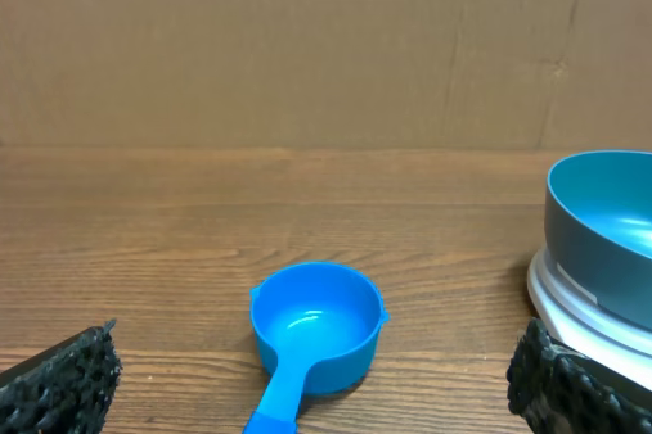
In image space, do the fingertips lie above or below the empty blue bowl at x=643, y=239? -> Below.
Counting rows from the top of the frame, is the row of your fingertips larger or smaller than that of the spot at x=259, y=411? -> Smaller.
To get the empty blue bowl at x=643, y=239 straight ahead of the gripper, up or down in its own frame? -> Down.
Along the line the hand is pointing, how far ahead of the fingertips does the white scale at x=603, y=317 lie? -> Roughly 141 mm.
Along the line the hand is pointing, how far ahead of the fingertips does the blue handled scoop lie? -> Roughly 166 mm.
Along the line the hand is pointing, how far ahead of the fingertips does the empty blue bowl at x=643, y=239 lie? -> Roughly 225 mm.
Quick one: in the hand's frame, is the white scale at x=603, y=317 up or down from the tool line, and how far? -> Down by 115 mm.
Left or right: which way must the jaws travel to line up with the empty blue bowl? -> Right.
